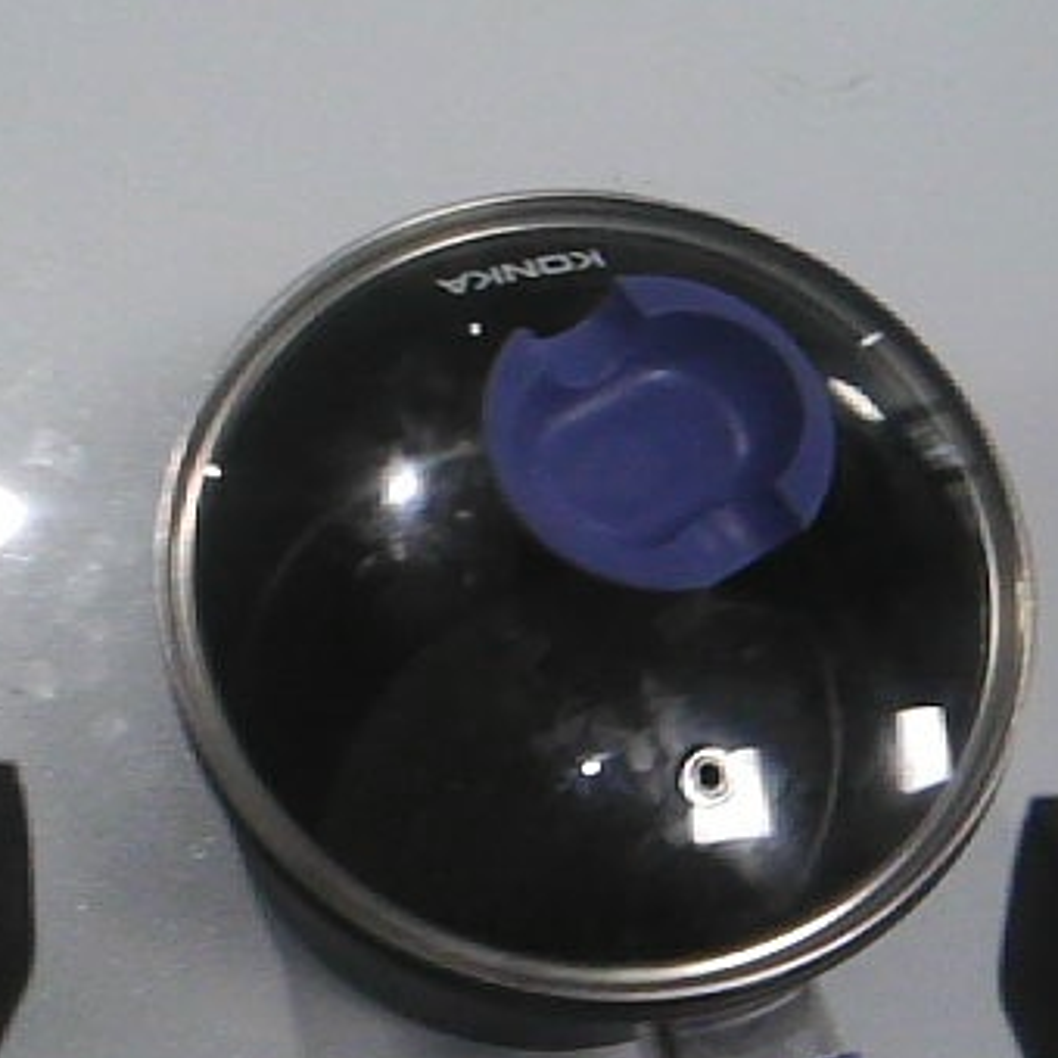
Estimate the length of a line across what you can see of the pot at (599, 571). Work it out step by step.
Actual span ~ 15.2 cm
Opposite edges: (183, 720), (992, 793)
Apparent span = sqrt((992 - 183)**2 + (793 - 720)**2) = 812 px
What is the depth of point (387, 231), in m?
0.333
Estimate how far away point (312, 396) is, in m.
0.314
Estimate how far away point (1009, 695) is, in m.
0.299
